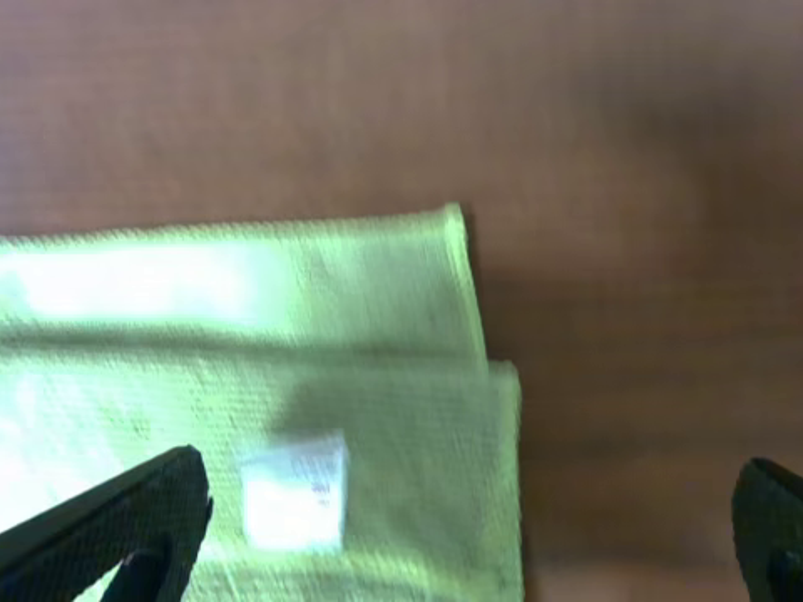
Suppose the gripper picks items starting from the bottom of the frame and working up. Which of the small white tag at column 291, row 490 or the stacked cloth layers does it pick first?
The small white tag.
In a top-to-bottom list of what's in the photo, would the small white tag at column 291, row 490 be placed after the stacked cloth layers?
Yes.
